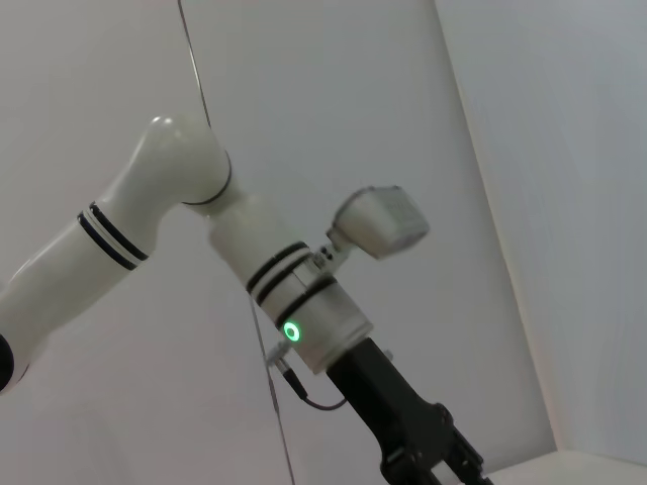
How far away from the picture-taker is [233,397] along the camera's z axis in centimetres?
79.2

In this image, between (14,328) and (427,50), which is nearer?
(14,328)

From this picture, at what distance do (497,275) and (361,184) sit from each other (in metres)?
0.242

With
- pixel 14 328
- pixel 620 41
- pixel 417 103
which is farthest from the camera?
pixel 417 103

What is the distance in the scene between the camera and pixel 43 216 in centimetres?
76.2

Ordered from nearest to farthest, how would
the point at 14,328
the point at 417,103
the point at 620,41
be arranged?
the point at 14,328
the point at 620,41
the point at 417,103

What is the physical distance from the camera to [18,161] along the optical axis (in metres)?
0.760

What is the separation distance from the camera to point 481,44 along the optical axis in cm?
84.0

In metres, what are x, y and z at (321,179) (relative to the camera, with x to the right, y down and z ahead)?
(-0.012, -0.090, 0.849)

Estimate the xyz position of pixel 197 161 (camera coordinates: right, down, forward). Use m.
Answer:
(-0.095, -0.060, 0.441)

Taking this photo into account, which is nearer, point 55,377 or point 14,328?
point 14,328

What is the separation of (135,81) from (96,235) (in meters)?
0.422

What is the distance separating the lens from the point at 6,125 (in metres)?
0.760

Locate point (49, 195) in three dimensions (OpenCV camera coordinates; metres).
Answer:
(-0.348, -0.060, 0.765)

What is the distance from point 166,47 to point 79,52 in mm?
107

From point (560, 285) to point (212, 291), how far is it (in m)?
0.456

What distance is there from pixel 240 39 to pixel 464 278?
45.7 centimetres

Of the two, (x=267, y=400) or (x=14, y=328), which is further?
(x=267, y=400)

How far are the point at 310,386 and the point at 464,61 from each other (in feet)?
1.651

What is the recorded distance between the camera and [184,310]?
31.08 inches

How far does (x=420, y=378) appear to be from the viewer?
853 millimetres

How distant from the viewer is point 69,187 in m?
0.772

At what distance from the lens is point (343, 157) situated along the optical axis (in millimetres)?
859
